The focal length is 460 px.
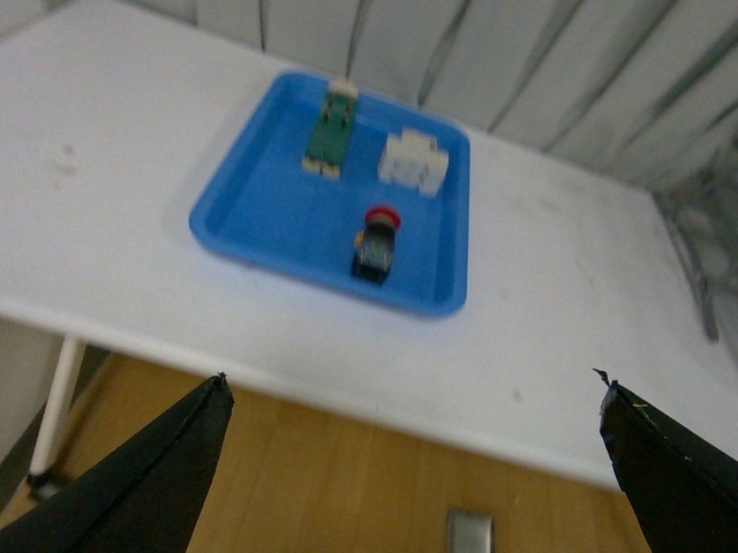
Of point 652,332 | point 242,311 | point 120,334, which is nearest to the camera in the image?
point 120,334

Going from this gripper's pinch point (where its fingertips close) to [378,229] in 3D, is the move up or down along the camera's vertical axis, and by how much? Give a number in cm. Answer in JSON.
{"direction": "up", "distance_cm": 7.4}

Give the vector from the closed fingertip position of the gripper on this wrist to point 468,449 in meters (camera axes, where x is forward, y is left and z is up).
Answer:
(0.290, -0.077, -0.121)

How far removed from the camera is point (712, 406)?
0.479 meters

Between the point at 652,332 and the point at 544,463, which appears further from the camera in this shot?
the point at 652,332

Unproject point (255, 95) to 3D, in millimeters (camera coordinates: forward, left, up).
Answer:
(584, 144, 240)

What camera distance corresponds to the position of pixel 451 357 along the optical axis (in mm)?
423

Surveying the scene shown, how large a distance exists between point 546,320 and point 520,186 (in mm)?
222

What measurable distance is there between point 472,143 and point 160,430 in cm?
64.4

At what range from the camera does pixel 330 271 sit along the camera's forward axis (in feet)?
1.455

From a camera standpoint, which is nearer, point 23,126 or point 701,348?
point 23,126

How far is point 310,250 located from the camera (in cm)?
45.3

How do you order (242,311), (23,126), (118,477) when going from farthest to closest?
(23,126) > (242,311) > (118,477)

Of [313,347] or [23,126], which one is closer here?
[313,347]

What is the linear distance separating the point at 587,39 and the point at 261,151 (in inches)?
16.17

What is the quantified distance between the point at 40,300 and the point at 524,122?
612 millimetres

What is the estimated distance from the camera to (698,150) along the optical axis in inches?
24.83

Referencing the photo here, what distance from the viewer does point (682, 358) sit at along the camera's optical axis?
20.03 inches

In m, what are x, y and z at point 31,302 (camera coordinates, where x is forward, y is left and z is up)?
(0.347, 0.256, -0.015)

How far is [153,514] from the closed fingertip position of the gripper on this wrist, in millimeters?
54

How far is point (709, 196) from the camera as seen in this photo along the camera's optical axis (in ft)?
2.064

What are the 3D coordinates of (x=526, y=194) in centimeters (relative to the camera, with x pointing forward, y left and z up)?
(61.7, -21.2, 12.0)

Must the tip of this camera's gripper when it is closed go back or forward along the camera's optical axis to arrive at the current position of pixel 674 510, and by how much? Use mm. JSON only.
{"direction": "back", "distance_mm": 24}

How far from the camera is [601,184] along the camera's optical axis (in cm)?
68.6

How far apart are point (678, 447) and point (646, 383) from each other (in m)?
0.467

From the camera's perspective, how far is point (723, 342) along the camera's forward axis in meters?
0.543

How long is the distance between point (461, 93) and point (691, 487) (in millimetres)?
640
